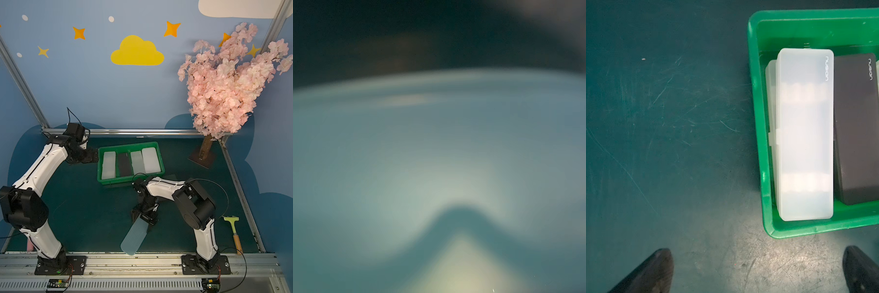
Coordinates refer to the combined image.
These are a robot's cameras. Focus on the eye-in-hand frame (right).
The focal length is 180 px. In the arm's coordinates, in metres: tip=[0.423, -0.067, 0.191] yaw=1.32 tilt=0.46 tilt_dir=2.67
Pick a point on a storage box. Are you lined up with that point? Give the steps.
Storage box: at (867, 17)
Spot straight below the gripper: (747, 172)
Offset right in the image ≈ 0.144 m
Offset up in the image ≈ 0.184 m
Image right, in the arm's axes = (cos(yaw), sin(yaw)) = (cos(1.32), sin(1.32)) = (0.248, 0.969)
Image up, in the arm's axes = (-sin(yaw), cos(yaw)) = (-0.969, 0.248)
Move = offset right * image right + offset up * image up = 0.144 * (0.248, 0.969) + 0.184 * (-0.969, 0.248) = (-0.143, 0.185) m
Goal = tip + move = (0.423, -0.067) + (-0.143, 0.185) = (0.280, 0.118) m
Length of the move = sqrt((-0.143)^2 + 0.185^2) = 0.234 m
Lined up (within 0.02 m)? 0.234 >= 0.02, so no
